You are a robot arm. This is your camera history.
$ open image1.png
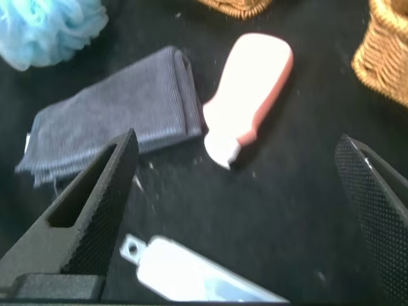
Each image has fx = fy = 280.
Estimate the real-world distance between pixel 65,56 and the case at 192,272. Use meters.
0.28 meters

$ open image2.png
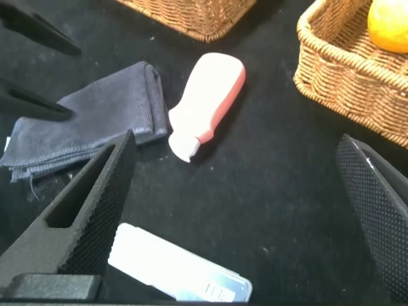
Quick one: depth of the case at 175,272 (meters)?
0.23 meters

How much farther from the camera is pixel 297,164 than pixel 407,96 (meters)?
0.06 meters

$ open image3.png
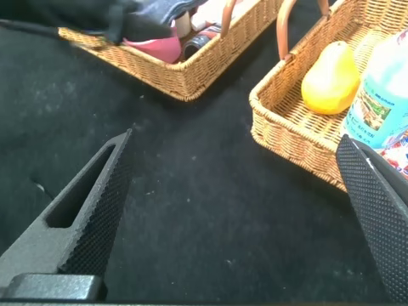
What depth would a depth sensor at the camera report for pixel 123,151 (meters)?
0.11 meters

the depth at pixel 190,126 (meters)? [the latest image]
0.41 meters

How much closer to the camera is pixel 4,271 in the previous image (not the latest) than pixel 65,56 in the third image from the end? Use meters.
0.26 meters

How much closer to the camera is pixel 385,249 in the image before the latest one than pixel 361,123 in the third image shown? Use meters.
0.21 meters

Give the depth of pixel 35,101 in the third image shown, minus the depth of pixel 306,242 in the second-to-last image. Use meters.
0.29 meters

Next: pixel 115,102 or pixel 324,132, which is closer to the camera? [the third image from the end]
pixel 324,132

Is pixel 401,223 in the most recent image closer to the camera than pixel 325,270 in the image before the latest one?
yes

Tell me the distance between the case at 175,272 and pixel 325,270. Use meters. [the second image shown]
0.12 meters

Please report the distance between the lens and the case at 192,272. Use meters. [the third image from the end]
0.21 meters

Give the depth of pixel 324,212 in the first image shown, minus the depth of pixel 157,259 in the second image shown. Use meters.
-0.03 meters

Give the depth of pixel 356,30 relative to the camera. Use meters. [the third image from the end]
0.24 meters

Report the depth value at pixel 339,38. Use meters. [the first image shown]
0.24 meters

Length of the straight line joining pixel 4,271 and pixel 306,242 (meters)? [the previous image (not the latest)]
0.20 meters

